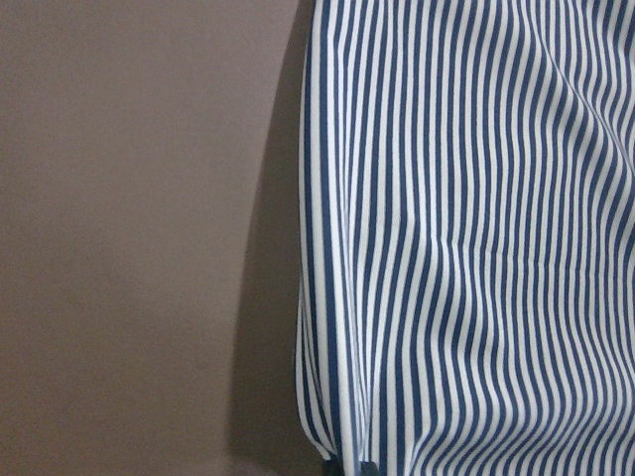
Prompt: I'd like the distance from the camera to the spot at <354, 403>.
Response: 14.2 centimetres

Prompt: Is the spot at <499, 170> nearer the camera than the spot at <201, 408> is? True or false?
Response: false

Prompt: What distance separates the spot at <522, 133> from the camera?
Response: 21.7 centimetres

